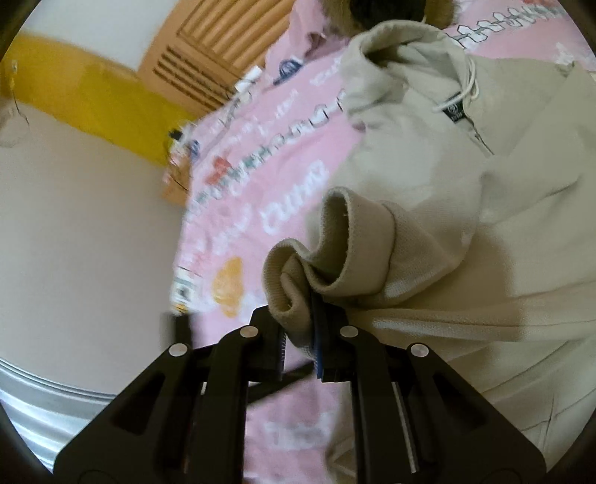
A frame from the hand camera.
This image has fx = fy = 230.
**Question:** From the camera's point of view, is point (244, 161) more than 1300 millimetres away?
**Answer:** No.

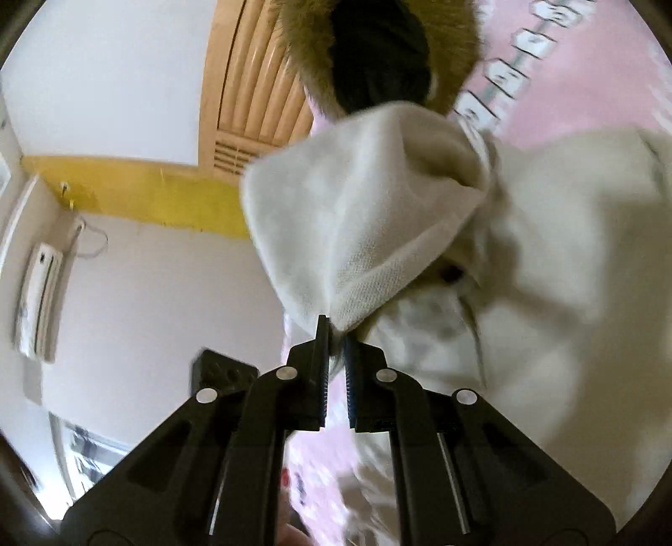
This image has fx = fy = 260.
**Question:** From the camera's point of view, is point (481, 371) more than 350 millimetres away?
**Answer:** No.

